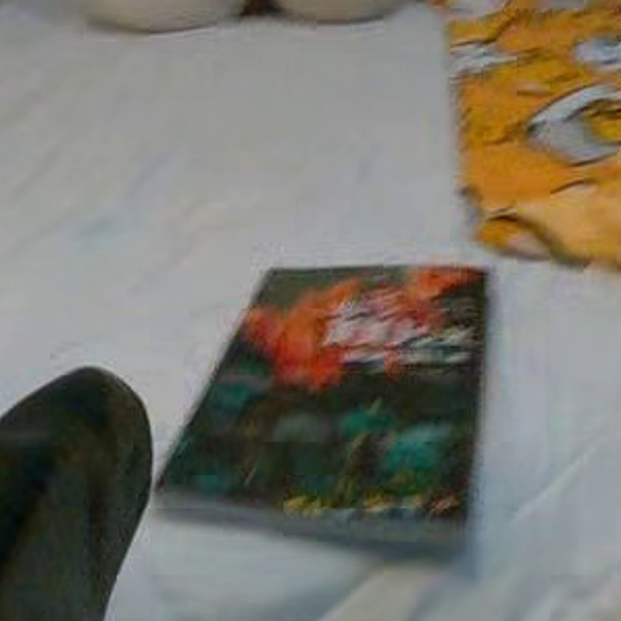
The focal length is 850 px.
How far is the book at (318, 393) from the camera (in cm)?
42.3
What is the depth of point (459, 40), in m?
1.055
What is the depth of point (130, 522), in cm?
9.6
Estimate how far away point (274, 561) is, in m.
0.347
